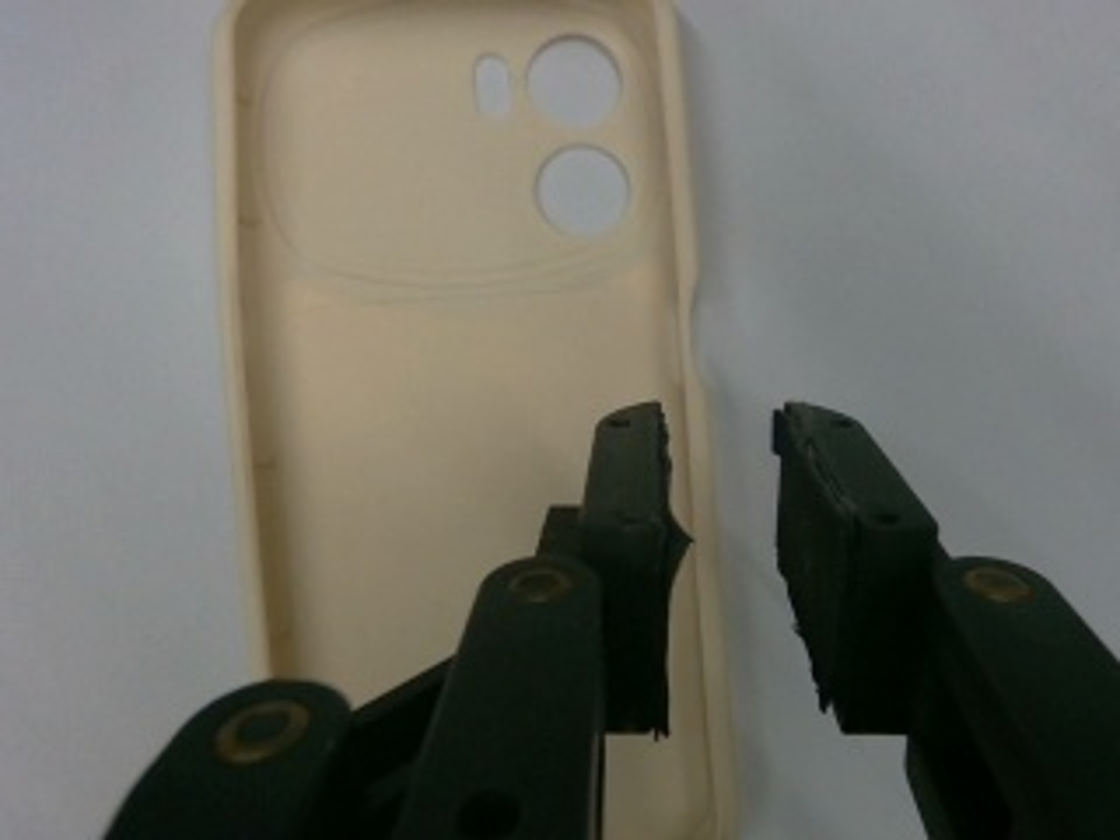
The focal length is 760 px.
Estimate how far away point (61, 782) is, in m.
0.136
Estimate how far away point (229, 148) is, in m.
0.139
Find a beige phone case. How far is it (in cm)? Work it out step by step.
Pixel: (453, 320)
Edge pixels: (237, 436), (702, 402)
Apparent size = sqrt((702 - 237)^2 + (436 - 402)^2) = 466 px
Actual size ≈ 8.5 cm
Depth = focal length * actual size / apparent size = 760 * 8.5 / 466 = 13.9 cm
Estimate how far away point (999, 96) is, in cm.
14.7
